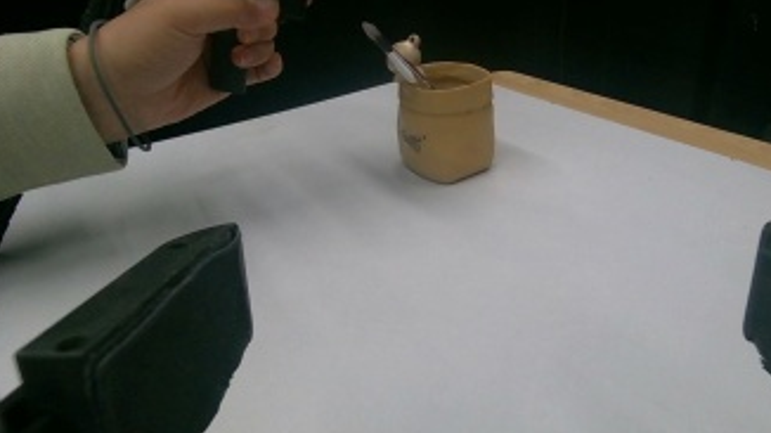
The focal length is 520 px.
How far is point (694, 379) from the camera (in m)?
0.231
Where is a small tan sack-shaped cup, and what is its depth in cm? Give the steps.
Pixel: (448, 112)
Opposite edges: (398, 121), (493, 121)
Apparent size = 493 - 398 = 95 px
Physical size ≈ 7.4 cm
Distance = focal length * physical size / apparent size = 520 * 7.4 / 95 = 40.5 cm
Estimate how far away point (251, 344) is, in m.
0.265
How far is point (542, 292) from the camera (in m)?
0.289
